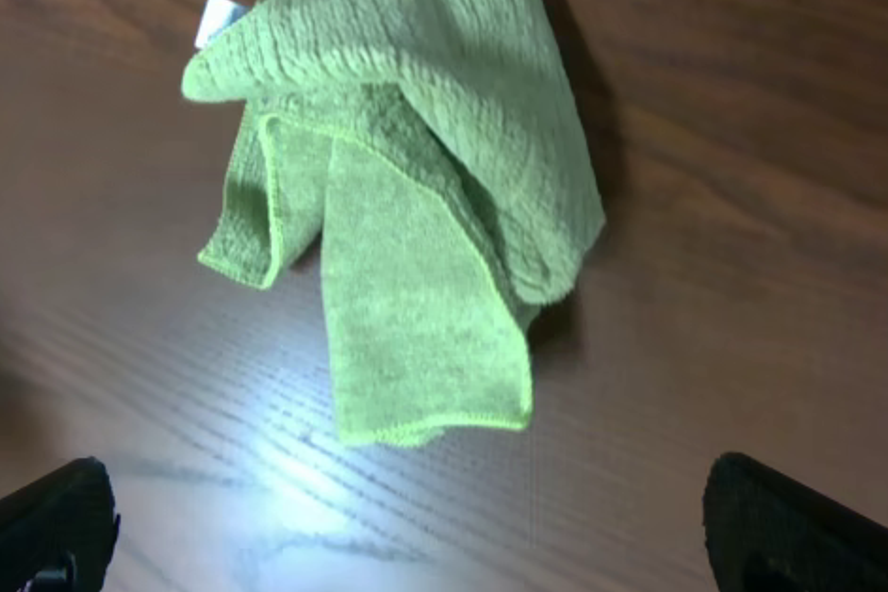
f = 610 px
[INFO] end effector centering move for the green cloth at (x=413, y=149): right by 0 cm and up by 3 cm
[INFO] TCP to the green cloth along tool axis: 13 cm
